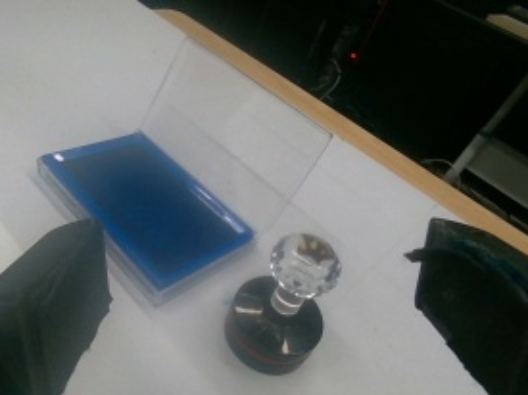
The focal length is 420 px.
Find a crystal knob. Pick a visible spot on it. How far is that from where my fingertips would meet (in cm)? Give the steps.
Where the fingertips would meet: pixel (262, 254), depth: about 11.2 cm
Crystal knob: pixel (306, 263), depth: about 19.7 cm
Ahead = object depth - fingertip depth = 19.7 - 11.2 = 8.5 cm
Right of the fingertips: about 2.7 cm
Down from the fingertips: about 0.9 cm
Straight-line distance = sqrt(ahead^2 + right^2 + down^2) = sqrt(8.5^2 + 2.7^2 + 0.9^2) = 9.0 cm
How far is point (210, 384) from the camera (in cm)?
21.6
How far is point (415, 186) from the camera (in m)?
0.470
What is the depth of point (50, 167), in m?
0.280
